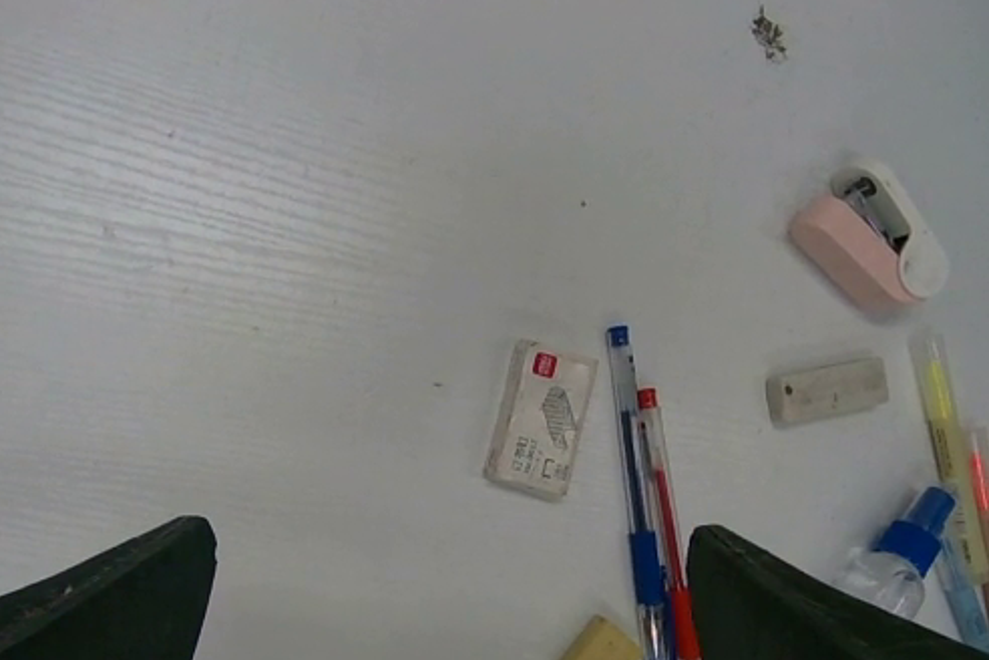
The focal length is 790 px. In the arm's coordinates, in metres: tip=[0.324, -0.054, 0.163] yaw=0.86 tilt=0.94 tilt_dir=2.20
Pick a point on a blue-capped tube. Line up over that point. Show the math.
Blue-capped tube: at (895, 566)
Spot straight below the gripper: (341, 499)
Error right in the image: about 0.232 m
Error up in the image: about -0.029 m
Image right, in the arm's axes = (cos(yaw), sin(yaw)) = (cos(0.86), sin(0.86)) = (0.652, 0.758)
Image up, in the arm's axes = (-sin(yaw), cos(yaw)) = (-0.758, 0.652)
Move = error right * image right + error up * image up = 0.232 * (0.652, 0.758) + (-0.029) * (-0.758, 0.652) = (0.173, 0.157) m
Target = tip + move = (0.324, -0.054) + (0.173, 0.157) = (0.497, 0.103) m
Distance to move = sqrt(0.173^2 + 0.157^2) = 0.234 m
Lined up to begin with (within 0.02 m)? 0.234 >= 0.02, so no
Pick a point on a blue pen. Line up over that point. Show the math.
Blue pen: at (632, 455)
Spot straight below the gripper: (341, 499)
Error right in the image: about 0.116 m
Error up in the image: about 0.017 m
Image right, in the arm's axes = (cos(yaw), sin(yaw)) = (cos(0.86), sin(0.86)) = (0.652, 0.758)
Image up, in the arm's axes = (-sin(yaw), cos(yaw)) = (-0.758, 0.652)
Move = error right * image right + error up * image up = 0.116 * (0.652, 0.758) + 0.017 * (-0.758, 0.652) = (0.063, 0.099) m
Target = tip + move = (0.324, -0.054) + (0.063, 0.099) = (0.387, 0.045) m
Distance to move = sqrt(0.063^2 + 0.099^2) = 0.117 m
Lined up to begin with (within 0.02 m)? 0.117 >= 0.02, so no
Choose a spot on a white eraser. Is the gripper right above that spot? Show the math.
White eraser: at (541, 419)
Spot straight below the gripper: (341, 499)
Error right in the image: about 0.072 m
Error up in the image: about 0.030 m
Image right, in the arm's axes = (cos(yaw), sin(yaw)) = (cos(0.86), sin(0.86)) = (0.652, 0.758)
Image up, in the arm's axes = (-sin(yaw), cos(yaw)) = (-0.758, 0.652)
Move = error right * image right + error up * image up = 0.072 * (0.652, 0.758) + 0.030 * (-0.758, 0.652) = (0.024, 0.074) m
Target = tip + move = (0.324, -0.054) + (0.024, 0.074) = (0.348, 0.020) m
Distance to move = sqrt(0.024^2 + 0.074^2) = 0.078 m
Lined up (within 0.02 m)? 0.078 >= 0.02, so no
